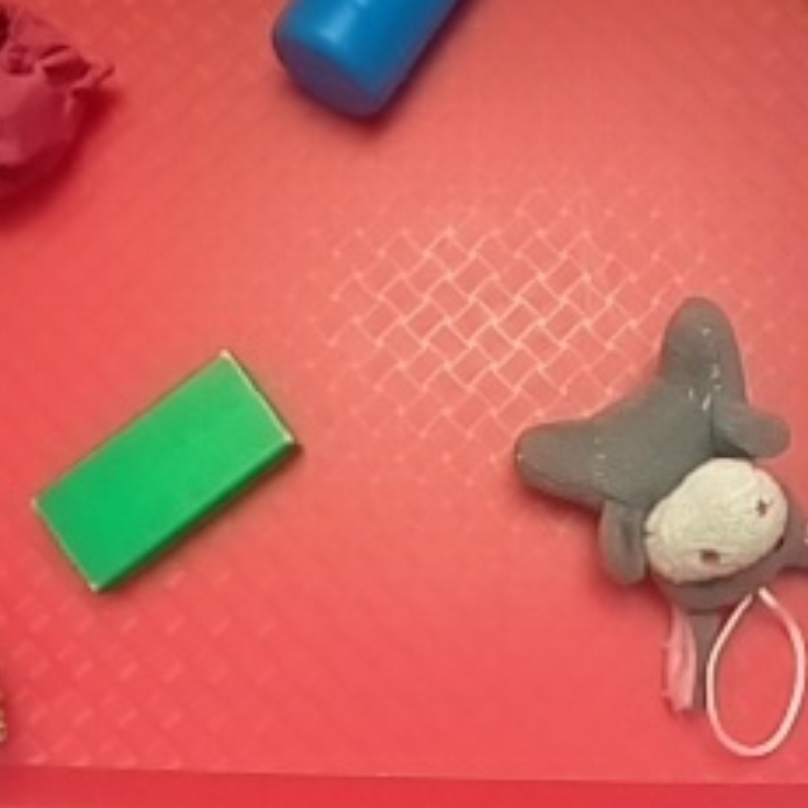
<question>Width across the green block at (152, 484), please. Use cm. Round it. Number only.</question>
<answer>3</answer>
<question>What's the distance from my viewpoint to the green block at (152, 484) in cm? Round it. Number only.</question>
<answer>29</answer>
<question>From end to end, how long is the green block at (152, 484) in cm? Round it. Number only.</question>
<answer>6</answer>
